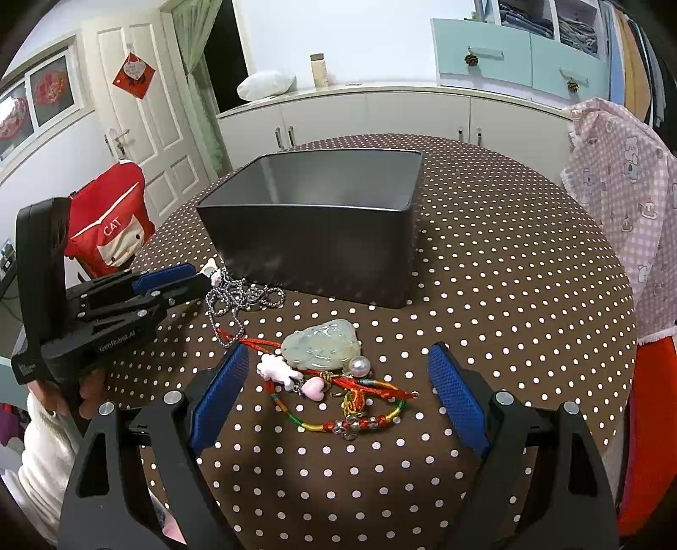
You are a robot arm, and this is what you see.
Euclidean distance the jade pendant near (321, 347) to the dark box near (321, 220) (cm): 6.7
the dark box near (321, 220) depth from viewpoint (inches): 5.1
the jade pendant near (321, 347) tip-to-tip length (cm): 4.0
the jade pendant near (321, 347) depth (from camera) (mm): 137
